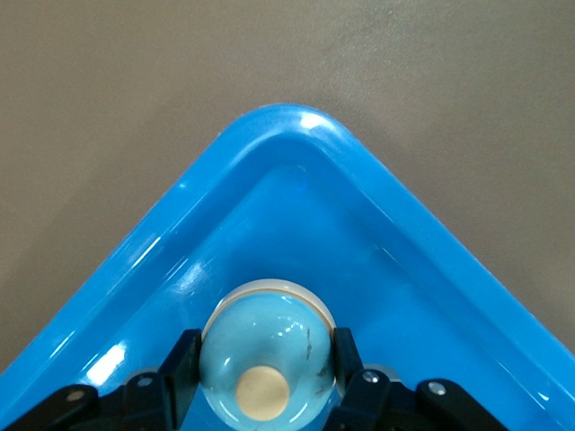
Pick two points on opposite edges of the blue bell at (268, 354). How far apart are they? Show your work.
True size ~ 5.1 cm
Endpoints: (200, 354), (331, 354)
Size in pixels = 331 - 200 = 131 px
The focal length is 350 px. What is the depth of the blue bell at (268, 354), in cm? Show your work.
Depth = focal length * true size / size in pixels = 350 * 5.1 / 131 = 13.6 cm
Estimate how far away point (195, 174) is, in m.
0.147
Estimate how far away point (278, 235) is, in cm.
17.9
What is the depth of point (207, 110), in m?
0.179
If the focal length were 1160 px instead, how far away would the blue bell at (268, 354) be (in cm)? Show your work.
Depth = focal length * true size / size in pixels = 1160 * 5.1 / 131 = 45.2 cm
